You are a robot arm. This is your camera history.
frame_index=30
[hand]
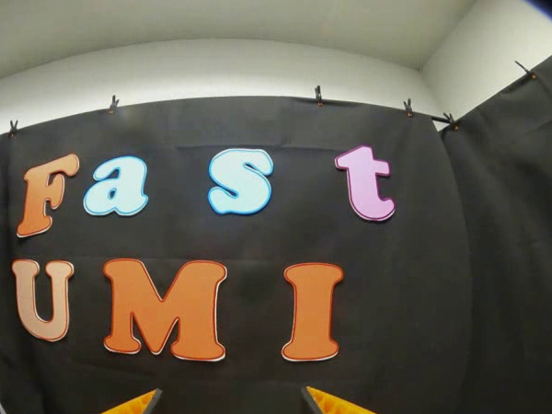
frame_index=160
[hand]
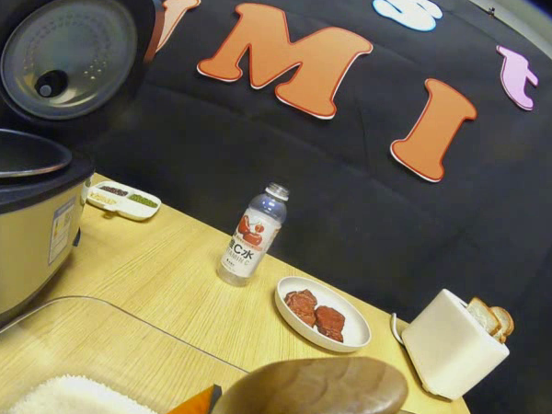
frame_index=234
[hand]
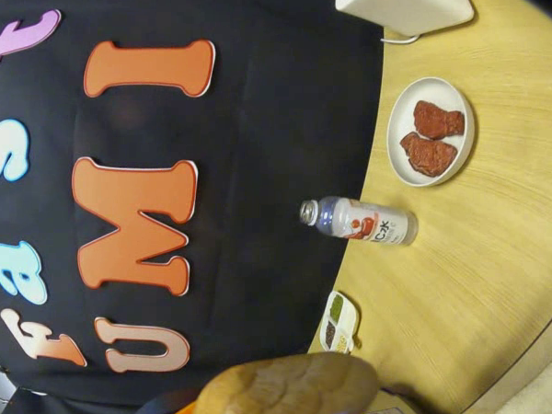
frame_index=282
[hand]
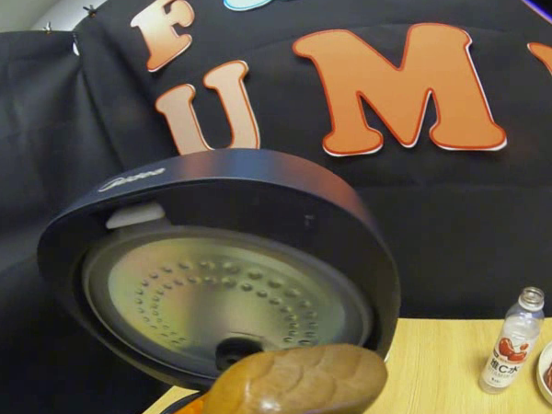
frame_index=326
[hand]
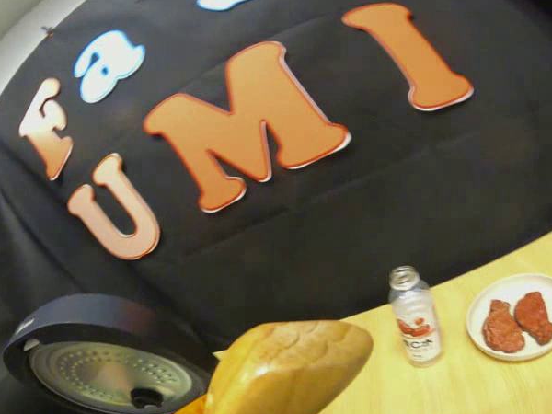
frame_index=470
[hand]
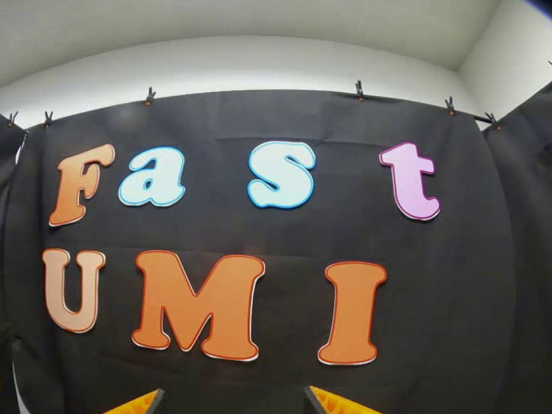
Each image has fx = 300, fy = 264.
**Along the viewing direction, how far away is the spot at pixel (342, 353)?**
Somewhere near 644 mm.

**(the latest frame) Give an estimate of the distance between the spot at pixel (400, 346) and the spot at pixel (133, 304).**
approx 740 mm

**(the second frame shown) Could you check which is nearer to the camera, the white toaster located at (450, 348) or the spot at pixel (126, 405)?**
Closer: the spot at pixel (126, 405)

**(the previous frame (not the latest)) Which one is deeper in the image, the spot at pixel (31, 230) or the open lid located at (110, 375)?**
Probably the spot at pixel (31, 230).

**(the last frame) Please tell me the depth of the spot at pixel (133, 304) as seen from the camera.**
Roughly 699 mm.

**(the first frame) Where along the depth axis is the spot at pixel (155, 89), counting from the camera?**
1295 mm from the camera.

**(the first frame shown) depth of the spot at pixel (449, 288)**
Roughly 801 mm from the viewpoint.

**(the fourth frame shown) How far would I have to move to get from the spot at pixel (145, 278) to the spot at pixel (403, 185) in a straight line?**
506 mm

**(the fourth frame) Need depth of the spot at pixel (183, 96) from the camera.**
About 622 mm.

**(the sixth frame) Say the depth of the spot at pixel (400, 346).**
645 mm, roughly.

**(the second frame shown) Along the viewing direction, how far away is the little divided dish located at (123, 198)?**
About 594 mm from the camera.

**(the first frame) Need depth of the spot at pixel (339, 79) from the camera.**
Roughly 1639 mm.

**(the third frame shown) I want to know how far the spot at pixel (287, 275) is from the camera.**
Around 726 mm.

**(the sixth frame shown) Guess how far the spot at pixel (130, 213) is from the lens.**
Its depth is about 800 mm.

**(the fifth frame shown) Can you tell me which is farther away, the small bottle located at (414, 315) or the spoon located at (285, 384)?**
the small bottle

